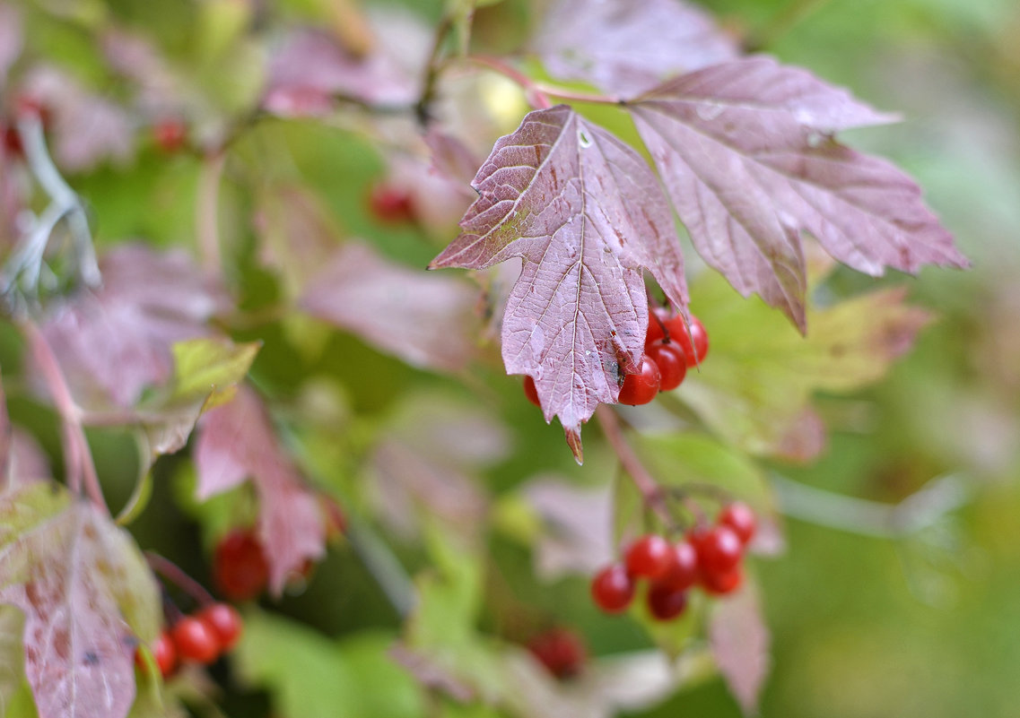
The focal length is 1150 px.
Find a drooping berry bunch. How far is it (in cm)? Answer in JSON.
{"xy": [657, 359], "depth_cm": 23.1}
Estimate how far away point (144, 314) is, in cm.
31.4
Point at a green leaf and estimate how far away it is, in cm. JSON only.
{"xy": [787, 360], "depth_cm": 28.8}
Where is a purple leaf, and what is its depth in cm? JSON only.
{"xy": [571, 258], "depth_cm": 21.6}
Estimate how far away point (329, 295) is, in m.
0.315
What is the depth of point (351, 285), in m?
0.319
